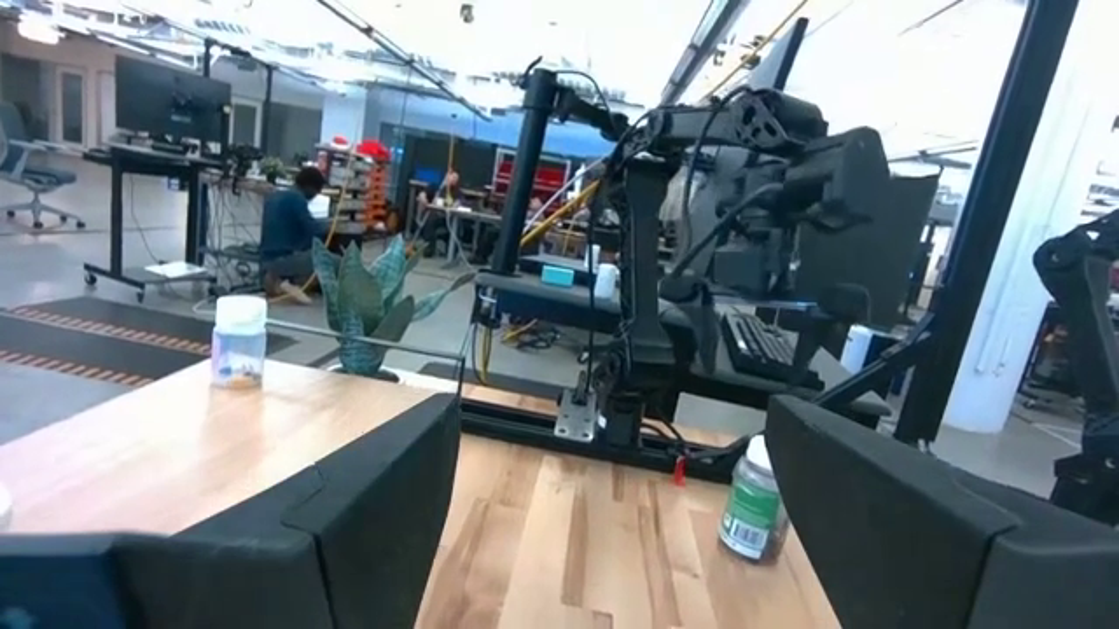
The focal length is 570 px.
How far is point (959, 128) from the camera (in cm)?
400.7
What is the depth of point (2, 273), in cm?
356.4
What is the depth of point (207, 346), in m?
3.04
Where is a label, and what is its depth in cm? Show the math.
Position in the image: (747, 526)
Edge pixels: (724, 513), (775, 528)
Size in pixels = √((775 − 724)² + (528 − 513)²) = 53 px
Actual size ≈ 5.1 cm
Depth = focal length × actual size / size in pixels = 570 × 5.1 / 53 = 54.8 cm
